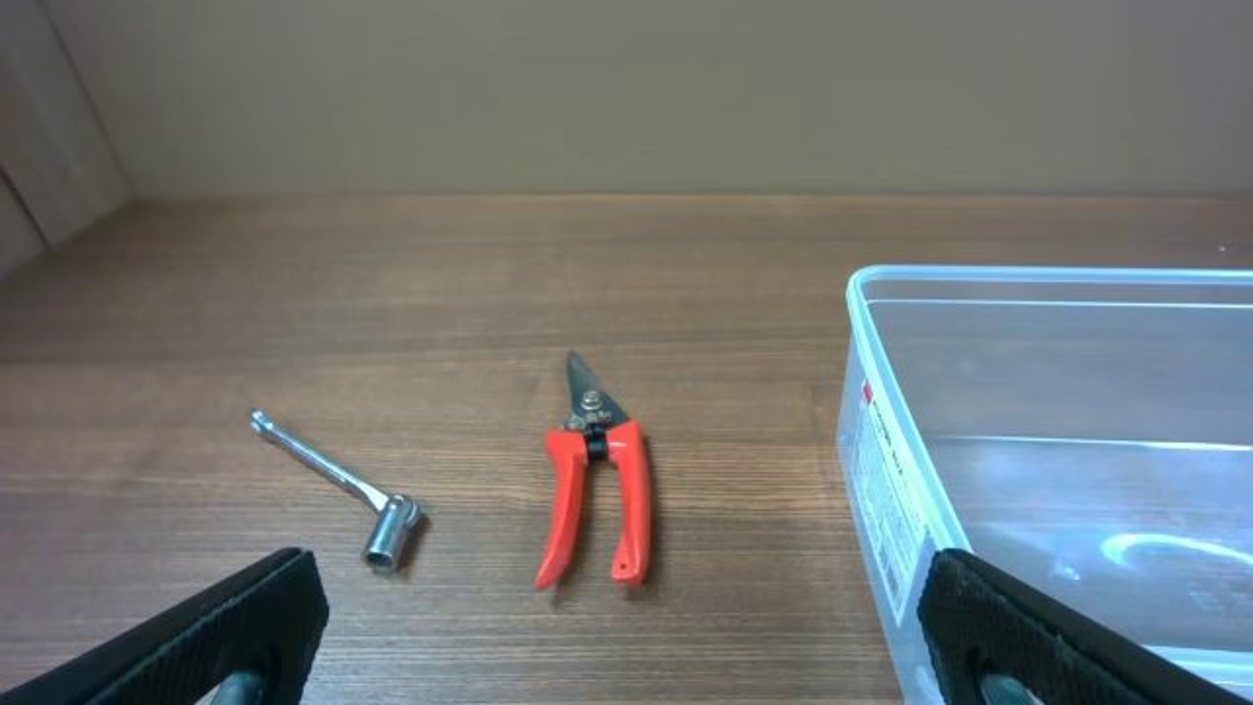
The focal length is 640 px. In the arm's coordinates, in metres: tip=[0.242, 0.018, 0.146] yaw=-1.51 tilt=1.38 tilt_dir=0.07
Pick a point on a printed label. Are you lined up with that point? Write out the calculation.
Printed label: pixel (889, 502)
Going straight down, the gripper lands: below the picture
Offset right in the picture ≈ 0.090 m
Offset up in the picture ≈ 0.091 m
Picture right, in the arm's axes = (cos(yaw), sin(yaw)) = (cos(-1.51), sin(-1.51)) = (0.061, -0.998)
Picture up, in the arm's axes = (-sin(yaw), cos(yaw)) = (0.998, 0.061)
Move = offset right × picture right + offset up × picture up = 0.090 × (0.061, -0.998) + 0.091 × (0.998, 0.061) = (0.096, -0.084) m
Goal = tip + move = (0.242, 0.018) + (0.096, -0.084) = (0.338, -0.066) m
Length of the move = √(0.096² + (-0.084)²) = 0.128 m
Lined up (within 0.02 m)? 0.128 ≥ 0.02, so no
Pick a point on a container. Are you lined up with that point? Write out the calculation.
Container: pixel (1046, 439)
Going straight down, the gripper lands: below the picture
Offset right in the picture ≈ 0.218 m
Offset up in the picture ≈ 0.186 m
Picture right, in the arm's axes = (cos(yaw), sin(yaw)) = (cos(-1.51), sin(-1.51)) = (0.061, -0.998)
Picture up, in the arm's axes = (-sin(yaw), cos(yaw)) = (0.998, 0.061)
Move = offset right × picture right + offset up × picture up = 0.218 × (0.061, -0.998) + 0.186 × (0.998, 0.061) = (0.199, -0.206) m
Goal = tip + move = (0.242, 0.018) + (0.199, -0.206) = (0.441, -0.188) m
Length of the move = √(0.199² + (-0.206)²) = 0.286 m
Lined up (within 0.02 m)? 0.286 ≥ 0.02, so no
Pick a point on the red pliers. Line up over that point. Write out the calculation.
Red pliers: pixel (602, 437)
Going straight down, the gripper lands: below the picture
Offset right in the picture ≈ -0.018 m
Offset up in the picture ≈ 0.187 m
Picture right, in the arm's axes = (cos(yaw), sin(yaw)) = (cos(-1.51), sin(-1.51)) = (0.061, -0.998)
Picture up, in the arm's axes = (-sin(yaw), cos(yaw)) = (0.998, 0.061)
Move = offset right × picture right + offset up × picture up = -0.018 × (0.061, -0.998) + 0.187 × (0.998, 0.061) = (0.186, 0.029) m
Goal = tip + move = (0.242, 0.018) + (0.186, 0.029) = (0.428, 0.047) m
Length of the move = √(0.186² + 0.029²) = 0.188 m
Already lined up (within 0.02 m)? 0.188 ≥ 0.02, so no
